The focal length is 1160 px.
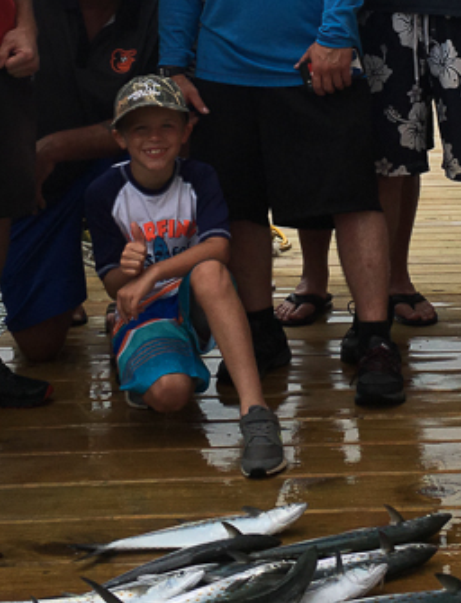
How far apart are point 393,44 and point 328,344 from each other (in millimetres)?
1081

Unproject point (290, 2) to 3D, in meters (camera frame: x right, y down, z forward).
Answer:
(0.16, -0.81, 3.09)

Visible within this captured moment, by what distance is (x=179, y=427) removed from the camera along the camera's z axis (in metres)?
3.11

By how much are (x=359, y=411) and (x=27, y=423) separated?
2.87ft

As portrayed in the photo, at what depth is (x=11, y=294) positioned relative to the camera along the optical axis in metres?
3.68

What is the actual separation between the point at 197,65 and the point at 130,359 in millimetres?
849

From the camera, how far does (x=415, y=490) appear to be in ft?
8.39

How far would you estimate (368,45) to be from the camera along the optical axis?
3.34 metres

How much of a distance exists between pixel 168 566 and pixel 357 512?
470 millimetres

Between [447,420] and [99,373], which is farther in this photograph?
[99,373]

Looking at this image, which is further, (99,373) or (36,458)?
(99,373)

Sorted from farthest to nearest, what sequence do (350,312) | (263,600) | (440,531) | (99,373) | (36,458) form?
1. (350,312)
2. (99,373)
3. (36,458)
4. (440,531)
5. (263,600)

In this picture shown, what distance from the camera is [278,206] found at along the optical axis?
321cm

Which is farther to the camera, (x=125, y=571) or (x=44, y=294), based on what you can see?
(x=44, y=294)

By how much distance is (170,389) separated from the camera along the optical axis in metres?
2.98

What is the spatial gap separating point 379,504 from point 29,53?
1.41 metres

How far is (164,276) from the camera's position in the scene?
2.99m

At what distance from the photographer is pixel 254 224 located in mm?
3364

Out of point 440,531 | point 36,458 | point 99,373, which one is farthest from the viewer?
point 99,373

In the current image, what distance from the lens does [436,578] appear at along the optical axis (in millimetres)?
2108

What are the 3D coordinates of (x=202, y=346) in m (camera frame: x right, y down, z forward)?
(-0.09, 0.14, 3.76)

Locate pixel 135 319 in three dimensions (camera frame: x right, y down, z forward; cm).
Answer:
(-24, 4, 310)

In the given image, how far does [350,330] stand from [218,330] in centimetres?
96
